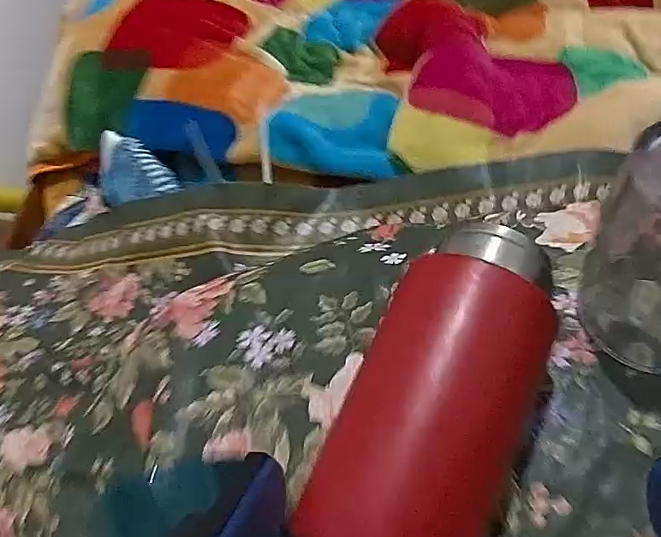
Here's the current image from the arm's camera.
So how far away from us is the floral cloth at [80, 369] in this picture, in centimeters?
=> 37 cm from the camera.
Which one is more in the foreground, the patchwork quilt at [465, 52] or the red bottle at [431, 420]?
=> Closer: the red bottle
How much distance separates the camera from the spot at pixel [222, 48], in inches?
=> Around 21 in.
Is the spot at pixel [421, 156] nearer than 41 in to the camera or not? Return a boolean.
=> True
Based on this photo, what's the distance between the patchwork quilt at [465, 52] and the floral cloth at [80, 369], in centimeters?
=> The distance is about 42 cm.
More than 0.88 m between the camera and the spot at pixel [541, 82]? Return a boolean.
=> False
